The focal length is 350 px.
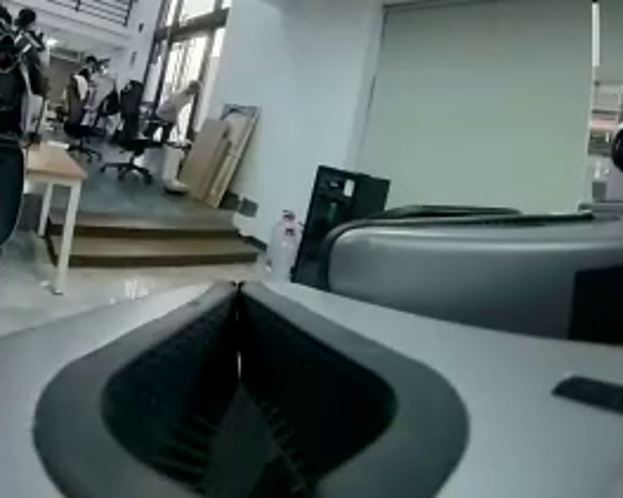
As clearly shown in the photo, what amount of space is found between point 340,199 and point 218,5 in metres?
4.133

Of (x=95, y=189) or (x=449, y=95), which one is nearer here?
(x=449, y=95)

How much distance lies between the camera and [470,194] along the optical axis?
2.598 metres

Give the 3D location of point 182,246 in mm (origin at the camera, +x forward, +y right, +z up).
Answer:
(2926, -1054, -18)

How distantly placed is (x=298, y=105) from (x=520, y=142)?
77.44 inches

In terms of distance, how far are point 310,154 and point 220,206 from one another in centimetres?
125.2

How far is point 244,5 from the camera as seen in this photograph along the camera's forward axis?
361.1 cm

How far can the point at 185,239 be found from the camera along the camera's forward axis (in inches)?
120.40

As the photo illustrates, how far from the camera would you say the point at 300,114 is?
10.711 feet

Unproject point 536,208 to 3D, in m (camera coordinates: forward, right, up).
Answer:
(2.342, 1.514, 0.176)

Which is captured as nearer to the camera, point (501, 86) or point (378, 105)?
point (501, 86)

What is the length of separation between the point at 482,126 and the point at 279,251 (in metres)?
1.763

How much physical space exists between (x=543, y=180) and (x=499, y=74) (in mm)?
806

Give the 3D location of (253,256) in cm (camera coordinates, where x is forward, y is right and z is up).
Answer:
(336.5, -52.3, -7.6)

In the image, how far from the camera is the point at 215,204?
3807mm

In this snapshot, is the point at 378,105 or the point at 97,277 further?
the point at 378,105

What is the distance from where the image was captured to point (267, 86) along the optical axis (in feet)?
11.465

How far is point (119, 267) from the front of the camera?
2413mm

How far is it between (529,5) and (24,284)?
12.617 feet

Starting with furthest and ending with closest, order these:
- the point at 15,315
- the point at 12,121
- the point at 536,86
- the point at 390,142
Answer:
the point at 390,142 > the point at 536,86 > the point at 15,315 > the point at 12,121

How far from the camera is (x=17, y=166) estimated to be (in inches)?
42.19

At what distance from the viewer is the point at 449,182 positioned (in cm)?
267.1

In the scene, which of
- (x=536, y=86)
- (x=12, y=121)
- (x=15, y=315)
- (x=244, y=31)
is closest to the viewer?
(x=12, y=121)
